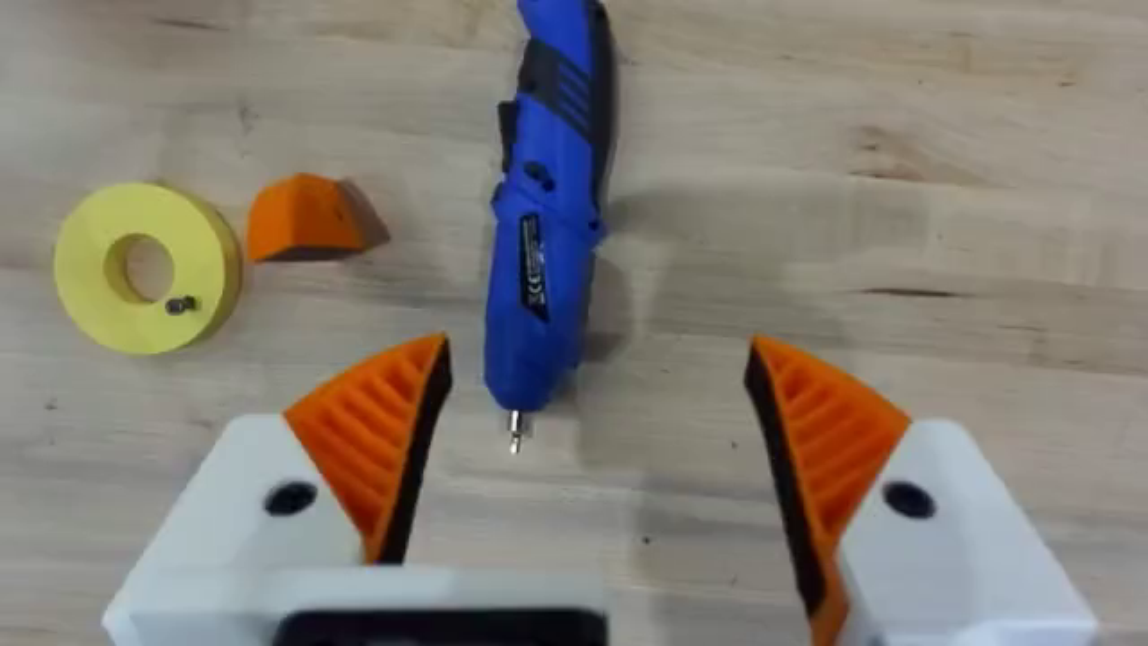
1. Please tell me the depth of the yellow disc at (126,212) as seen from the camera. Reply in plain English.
The camera is 33.7 cm from the yellow disc at (126,212).
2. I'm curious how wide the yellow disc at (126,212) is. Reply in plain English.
My estimate is 9.3 cm.
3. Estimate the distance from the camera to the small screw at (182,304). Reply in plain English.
About 33.3 cm.
